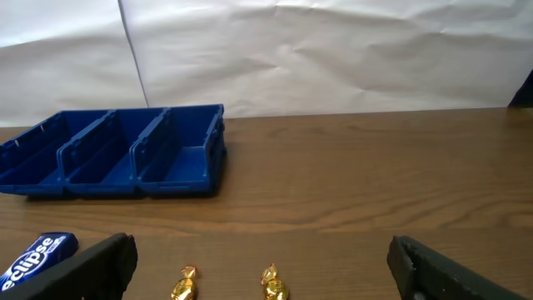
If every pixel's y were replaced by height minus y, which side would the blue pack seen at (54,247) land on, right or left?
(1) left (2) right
1

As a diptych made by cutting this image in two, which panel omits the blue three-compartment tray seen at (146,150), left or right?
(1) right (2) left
1

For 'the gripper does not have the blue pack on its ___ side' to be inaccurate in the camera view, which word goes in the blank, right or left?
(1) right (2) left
2

